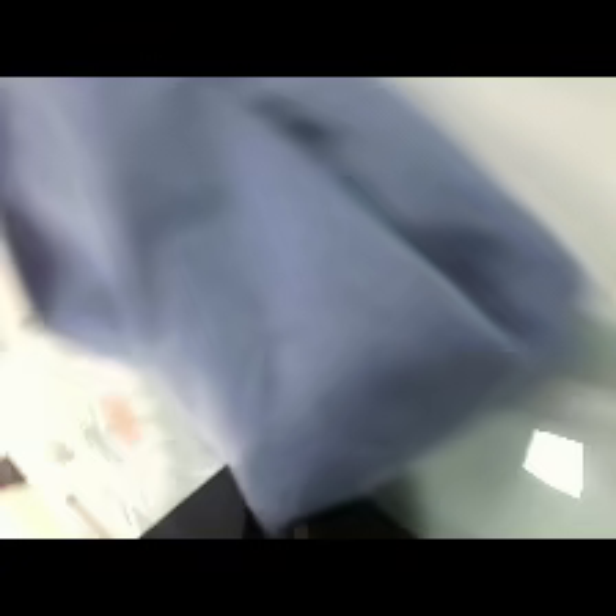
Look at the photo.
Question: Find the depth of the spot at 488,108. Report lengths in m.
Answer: roughly 0.128 m

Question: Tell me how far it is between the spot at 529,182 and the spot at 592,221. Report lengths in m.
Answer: roughly 0.015 m

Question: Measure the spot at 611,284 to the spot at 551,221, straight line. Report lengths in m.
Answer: roughly 0.017 m

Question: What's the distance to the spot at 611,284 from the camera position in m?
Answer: roughly 0.120 m

